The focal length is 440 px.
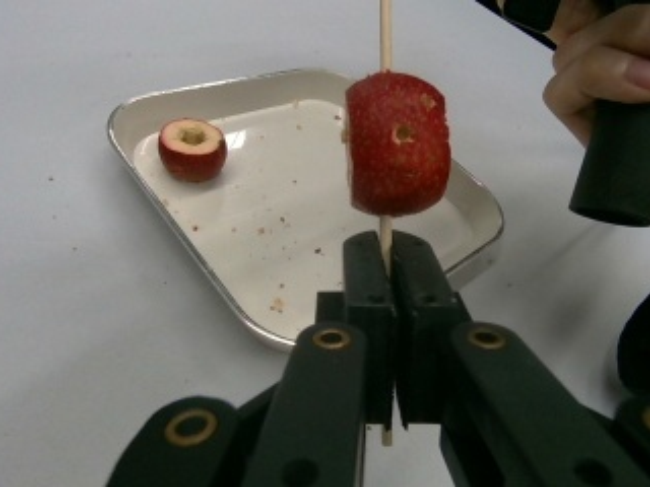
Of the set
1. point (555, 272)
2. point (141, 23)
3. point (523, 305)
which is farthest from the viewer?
point (141, 23)

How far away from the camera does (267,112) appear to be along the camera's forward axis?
25.1 cm

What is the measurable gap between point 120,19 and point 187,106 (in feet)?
0.369

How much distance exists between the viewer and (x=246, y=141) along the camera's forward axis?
0.229 m

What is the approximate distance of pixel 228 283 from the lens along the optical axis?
0.561 ft

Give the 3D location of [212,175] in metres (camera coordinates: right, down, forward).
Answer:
(-0.050, -0.030, 0.197)

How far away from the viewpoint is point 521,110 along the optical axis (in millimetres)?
349

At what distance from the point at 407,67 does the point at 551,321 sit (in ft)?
0.753

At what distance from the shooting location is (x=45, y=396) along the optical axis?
0.133 m

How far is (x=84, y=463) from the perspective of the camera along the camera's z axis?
0.124 metres

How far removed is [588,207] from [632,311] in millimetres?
131

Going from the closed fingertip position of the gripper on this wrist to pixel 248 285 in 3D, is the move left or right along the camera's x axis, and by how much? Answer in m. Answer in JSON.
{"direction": "left", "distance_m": 0.042}

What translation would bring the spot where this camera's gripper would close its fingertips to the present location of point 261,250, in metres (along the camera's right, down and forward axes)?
(-0.039, -0.005, 0.072)

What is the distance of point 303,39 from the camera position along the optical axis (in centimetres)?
32.9

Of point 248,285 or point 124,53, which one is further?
point 124,53

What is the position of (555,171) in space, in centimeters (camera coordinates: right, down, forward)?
(16.0, -5.0, 29.9)

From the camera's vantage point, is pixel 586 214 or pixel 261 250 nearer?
pixel 586 214

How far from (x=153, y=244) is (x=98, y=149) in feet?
0.203

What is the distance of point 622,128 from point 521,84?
0.290m

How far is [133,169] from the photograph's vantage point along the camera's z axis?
0.176m

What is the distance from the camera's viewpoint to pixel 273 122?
0.807 feet

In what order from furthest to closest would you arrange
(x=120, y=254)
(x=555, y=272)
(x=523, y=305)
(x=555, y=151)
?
(x=555, y=151), (x=555, y=272), (x=523, y=305), (x=120, y=254)

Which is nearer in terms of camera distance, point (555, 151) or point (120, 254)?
point (120, 254)

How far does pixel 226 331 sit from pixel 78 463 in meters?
0.058

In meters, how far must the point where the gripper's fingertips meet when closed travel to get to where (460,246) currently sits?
0.120

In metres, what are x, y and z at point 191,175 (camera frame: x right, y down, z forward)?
(-0.057, -0.029, 0.191)

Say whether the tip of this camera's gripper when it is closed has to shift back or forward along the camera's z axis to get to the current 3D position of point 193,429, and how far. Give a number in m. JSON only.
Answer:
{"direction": "back", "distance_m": 0.057}
